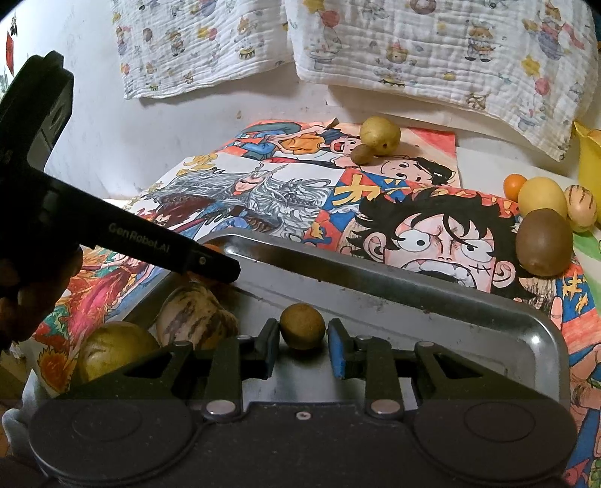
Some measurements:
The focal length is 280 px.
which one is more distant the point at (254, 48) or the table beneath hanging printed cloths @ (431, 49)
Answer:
the point at (254, 48)
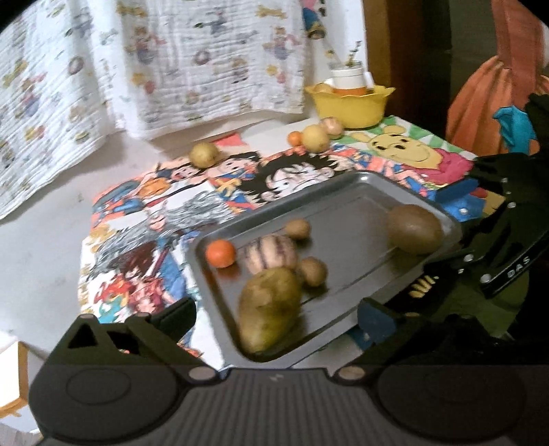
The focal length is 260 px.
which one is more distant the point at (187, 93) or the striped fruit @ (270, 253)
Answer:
the point at (187, 93)
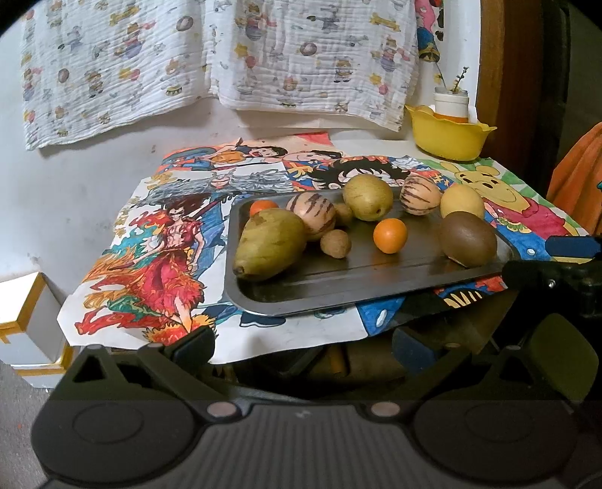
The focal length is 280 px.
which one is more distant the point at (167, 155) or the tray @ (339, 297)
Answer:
the point at (167, 155)
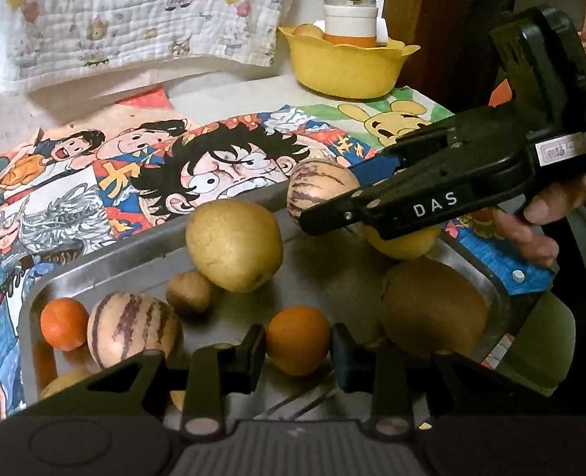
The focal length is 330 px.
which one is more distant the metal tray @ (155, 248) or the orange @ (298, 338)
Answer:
the metal tray
